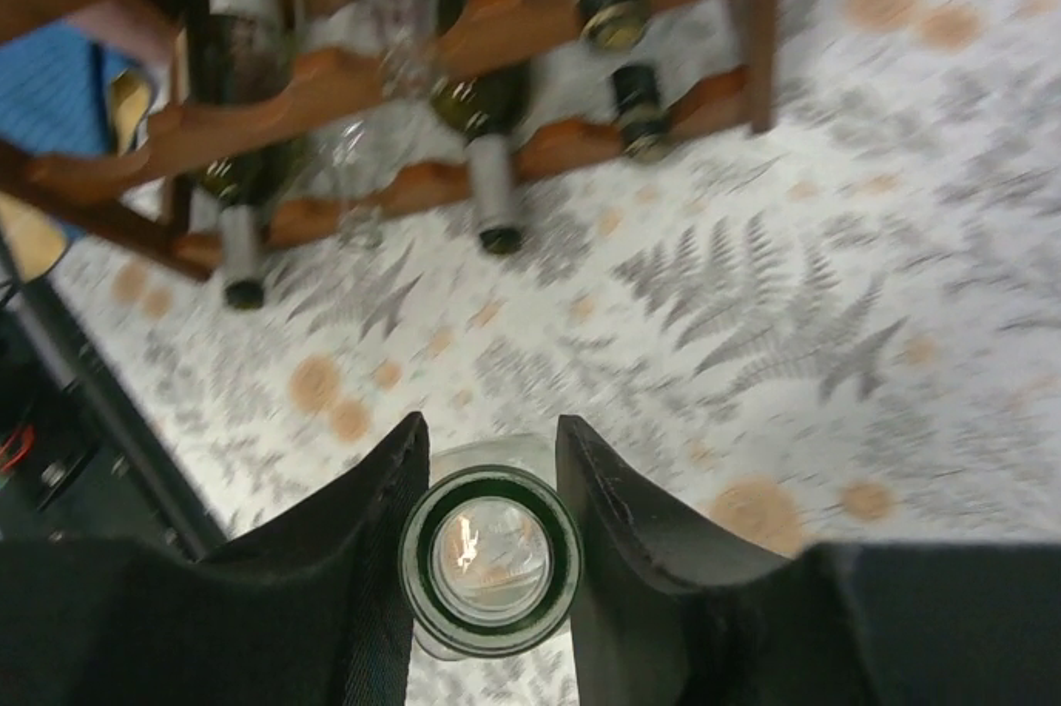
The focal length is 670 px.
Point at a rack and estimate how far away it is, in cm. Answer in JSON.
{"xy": [518, 20], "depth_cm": 30.2}
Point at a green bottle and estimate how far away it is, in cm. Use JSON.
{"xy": [236, 28], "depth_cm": 46.9}
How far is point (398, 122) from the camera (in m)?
0.49
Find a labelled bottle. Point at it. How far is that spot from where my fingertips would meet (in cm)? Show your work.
Where the fingertips would meet: at (496, 426), depth ~ 14.9 cm
Labelled bottle: at (640, 111), depth ~ 37.7 cm
Ahead = object depth - fingertip depth = 37.7 - 14.9 = 22.8 cm
Right of the fingertips ~ 8.1 cm
Down from the fingertips ~ -15.0 cm
Straight-line distance = sqrt(ahead**2 + right**2 + down**2) = sqrt(22.8**2 + 8.1**2 + (-15.0)**2) = 28.5 cm
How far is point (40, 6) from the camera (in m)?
0.27
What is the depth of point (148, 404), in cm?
50.9
